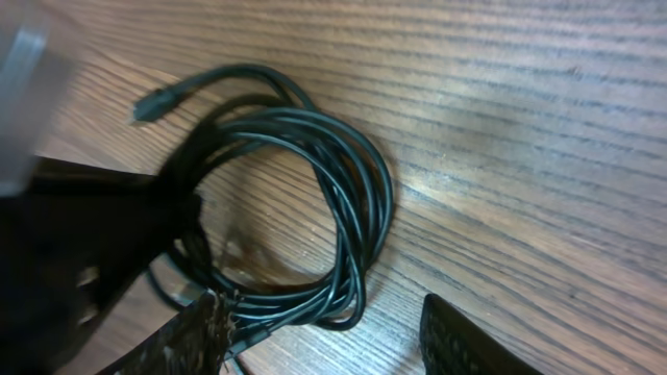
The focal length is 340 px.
Give me the depth of the spot at pixel x=134, y=327. Use centimeters. Return JSON. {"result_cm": 25.8}
Where along the depth axis is the spot at pixel x=354, y=281, counting from the camera? Use centimeters. Return JSON. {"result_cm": 16.9}
How far back from the lens is the spot at pixel x=618, y=100? Use centimeters. Return JSON. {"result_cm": 13.2}
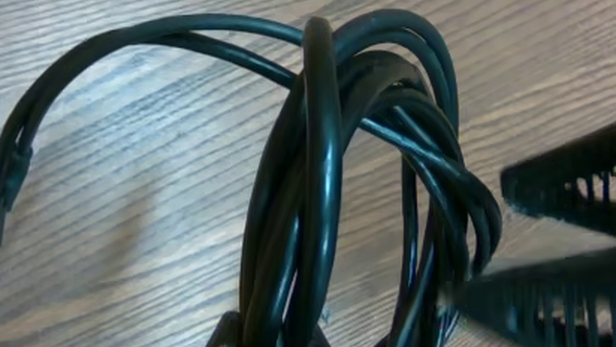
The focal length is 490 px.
Give me the depth of the spot at pixel x=148, y=280. Use centimeters. Return JSON. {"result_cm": 28.6}
Where along the depth axis is the spot at pixel x=260, y=120, counting from the camera? Use centimeters. Return JSON. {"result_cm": 32.1}
How far back from the lens is the spot at pixel x=320, y=235? Use centimeters. Return JSON. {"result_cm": 8.2}
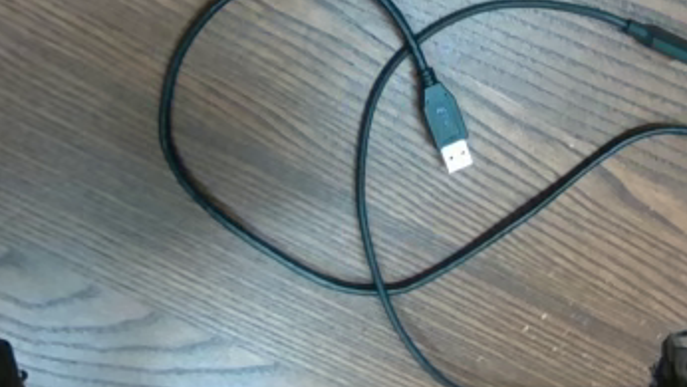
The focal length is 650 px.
Give me the depth of the spot at pixel x=92, y=241. Use centimeters. Return JSON. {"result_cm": 29.2}
Where along the depth axis is the spot at pixel x=324, y=366, counting from the camera? Use centimeters. Return JSON. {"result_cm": 32.2}
How far back from the lens is the spot at pixel x=443, y=128? Use centimeters. Return JSON. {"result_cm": 28.9}
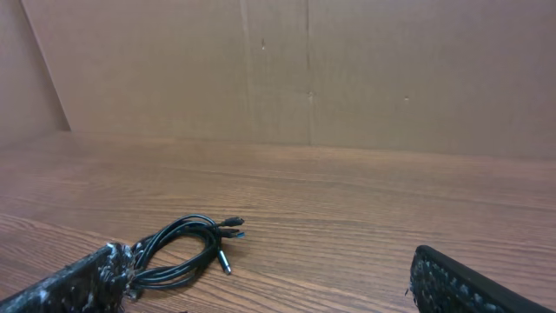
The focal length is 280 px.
Give me the depth of the spot at pixel x=206, y=116. Use centimeters. Return JSON. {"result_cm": 72.8}
Where along the depth axis is the spot at pixel x=447, y=174, counting from the camera? Use centimeters. Return JSON. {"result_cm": 49.1}
How far back from the lens is the spot at pixel x=545, y=176? Use centimeters. Return JSON. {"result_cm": 46.0}
